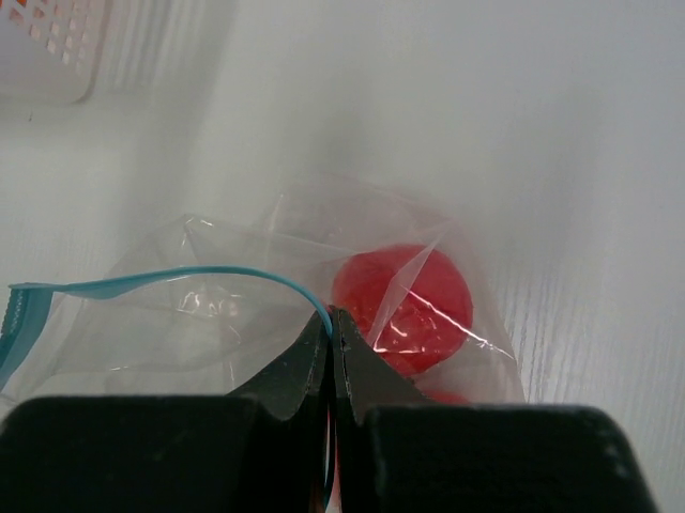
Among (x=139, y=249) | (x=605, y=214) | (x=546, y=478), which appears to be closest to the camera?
(x=546, y=478)

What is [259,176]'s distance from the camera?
26.2cm

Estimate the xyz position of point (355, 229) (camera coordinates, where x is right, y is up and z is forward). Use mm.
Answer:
(8, 18, 249)

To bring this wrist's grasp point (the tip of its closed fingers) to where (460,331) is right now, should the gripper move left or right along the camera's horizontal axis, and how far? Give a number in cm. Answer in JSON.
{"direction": "right", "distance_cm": 6.5}

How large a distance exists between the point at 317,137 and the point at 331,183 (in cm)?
3.0

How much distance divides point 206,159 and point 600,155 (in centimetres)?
23.3

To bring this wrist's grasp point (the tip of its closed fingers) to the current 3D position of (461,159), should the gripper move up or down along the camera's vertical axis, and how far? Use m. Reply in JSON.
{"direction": "up", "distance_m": 0.078}

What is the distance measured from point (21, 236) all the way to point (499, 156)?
32.3 centimetres

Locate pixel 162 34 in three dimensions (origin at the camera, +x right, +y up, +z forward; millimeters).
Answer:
(-123, 153, 282)

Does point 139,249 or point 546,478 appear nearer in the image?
point 546,478

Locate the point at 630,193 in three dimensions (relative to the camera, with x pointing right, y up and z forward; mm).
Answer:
(154, 35, 222)

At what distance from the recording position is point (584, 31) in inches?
9.12

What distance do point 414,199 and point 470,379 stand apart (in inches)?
4.18

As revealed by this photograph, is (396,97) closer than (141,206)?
Yes

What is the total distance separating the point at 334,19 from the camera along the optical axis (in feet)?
0.85

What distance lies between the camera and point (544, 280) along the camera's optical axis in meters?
0.23

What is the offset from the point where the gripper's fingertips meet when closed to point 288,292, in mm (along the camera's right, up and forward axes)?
(-29, 1, 107)

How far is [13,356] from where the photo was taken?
0.948 ft

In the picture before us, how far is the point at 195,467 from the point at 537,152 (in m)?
0.25

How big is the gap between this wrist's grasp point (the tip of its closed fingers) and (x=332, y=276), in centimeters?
9.9

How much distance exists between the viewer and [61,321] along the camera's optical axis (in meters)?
0.28

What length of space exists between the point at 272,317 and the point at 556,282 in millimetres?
163

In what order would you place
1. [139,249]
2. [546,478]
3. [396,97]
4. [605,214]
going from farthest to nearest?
1. [139,249]
2. [396,97]
3. [605,214]
4. [546,478]

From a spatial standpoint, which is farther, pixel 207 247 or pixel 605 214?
pixel 207 247

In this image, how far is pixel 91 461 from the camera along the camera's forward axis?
0.100ft

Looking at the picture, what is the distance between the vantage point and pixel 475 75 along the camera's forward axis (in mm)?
241

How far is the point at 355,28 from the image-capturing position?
10.11 inches
